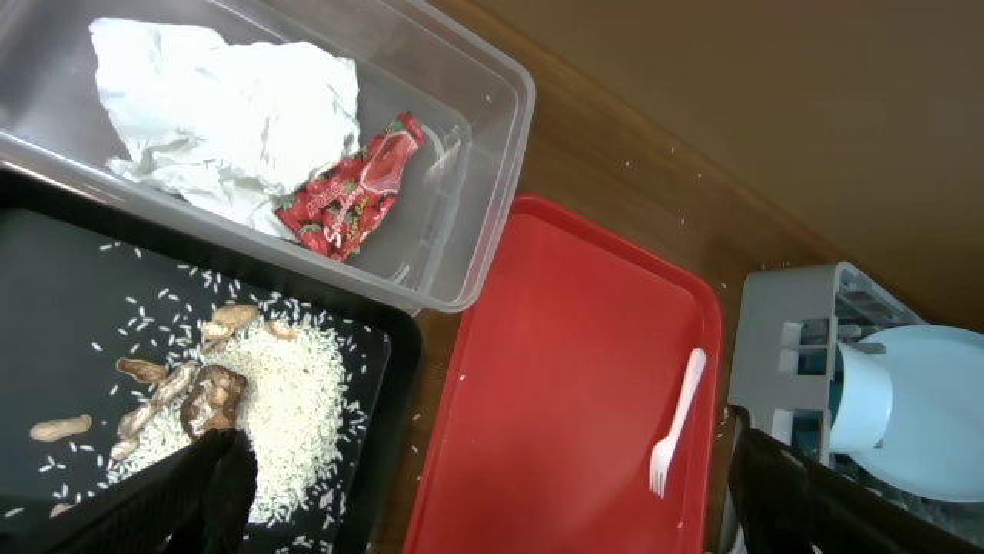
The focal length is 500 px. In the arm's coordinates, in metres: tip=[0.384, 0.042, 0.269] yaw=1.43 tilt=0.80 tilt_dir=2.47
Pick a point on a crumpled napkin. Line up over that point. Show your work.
Crumpled napkin: at (231, 106)
Spot straight below the gripper: (299, 403)
Error right in the image ≈ -0.062 m
Error up in the image ≈ 0.187 m
Image right, in the arm's axes = (cos(yaw), sin(yaw)) = (cos(1.43), sin(1.43)) = (0.140, 0.990)
Image up, in the arm's axes = (-sin(yaw), cos(yaw)) = (-0.990, 0.140)
Move = error right × image right + error up × image up = -0.062 × (0.140, 0.990) + 0.187 × (-0.990, 0.140) = (-0.194, -0.035) m
New position = tip + move = (0.384, 0.042) + (-0.194, -0.035) = (0.190, 0.007) m
Length of the move = √((-0.194)² + (-0.035)²) = 0.197 m
Already lined up (within 0.02 m)? 0.197 ≥ 0.02, so no
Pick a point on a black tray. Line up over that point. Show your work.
Black tray: at (63, 263)
Spot straight below the gripper: (299, 403)
Error right in the image ≈ -0.139 m
Error up in the image ≈ 0.079 m
Image right, in the arm's axes = (cos(yaw), sin(yaw)) = (cos(1.43), sin(1.43)) = (0.140, 0.990)
Image up, in the arm's axes = (-sin(yaw), cos(yaw)) = (-0.990, 0.140)
Move = error right × image right + error up × image up = -0.139 × (0.140, 0.990) + 0.079 × (-0.990, 0.140) = (-0.098, -0.127) m
New position = tip + move = (0.384, 0.042) + (-0.098, -0.127) = (0.286, -0.085) m
Length of the move = √((-0.098)² + (-0.127)²) = 0.160 m
Already lined up (within 0.02 m)? 0.160 ≥ 0.02, so no
